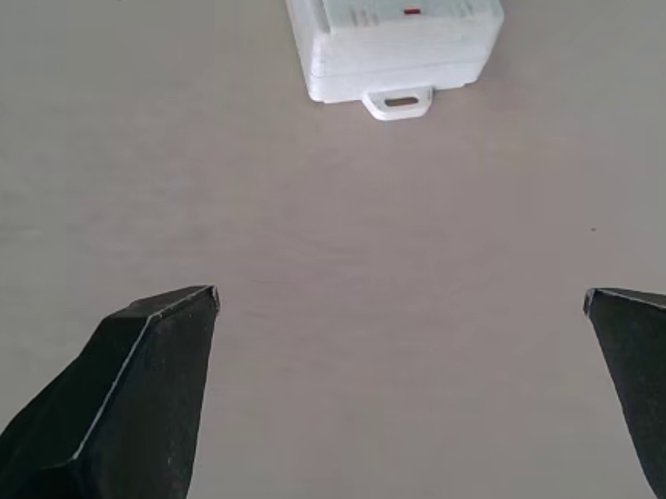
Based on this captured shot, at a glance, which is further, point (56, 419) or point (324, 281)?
point (324, 281)

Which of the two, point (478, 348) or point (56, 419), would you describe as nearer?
point (56, 419)

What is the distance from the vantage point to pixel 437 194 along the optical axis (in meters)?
0.206

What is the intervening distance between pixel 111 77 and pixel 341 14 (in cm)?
8.2

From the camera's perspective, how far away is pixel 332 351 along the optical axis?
18.2cm

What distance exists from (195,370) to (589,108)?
0.194 m

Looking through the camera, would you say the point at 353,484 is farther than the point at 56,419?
Yes

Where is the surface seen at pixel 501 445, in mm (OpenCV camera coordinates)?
(49, 57, 176)

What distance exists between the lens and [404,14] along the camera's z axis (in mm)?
184

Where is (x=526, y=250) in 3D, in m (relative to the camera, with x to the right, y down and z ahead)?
(0.065, 0.000, 0.203)

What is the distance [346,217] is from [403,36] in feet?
0.196

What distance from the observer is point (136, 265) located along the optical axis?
184 millimetres

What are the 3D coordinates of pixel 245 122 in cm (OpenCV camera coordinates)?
(-2.9, -4.3, 20.6)

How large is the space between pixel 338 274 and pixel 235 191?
0.043 meters

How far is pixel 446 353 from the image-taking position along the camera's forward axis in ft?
0.612

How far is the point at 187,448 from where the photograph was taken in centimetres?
8.8

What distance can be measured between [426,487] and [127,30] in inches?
7.07

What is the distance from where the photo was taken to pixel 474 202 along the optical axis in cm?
20.7

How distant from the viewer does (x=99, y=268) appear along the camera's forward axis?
18.2 cm

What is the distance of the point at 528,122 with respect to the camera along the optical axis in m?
0.222

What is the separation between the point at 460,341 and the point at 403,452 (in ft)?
0.126
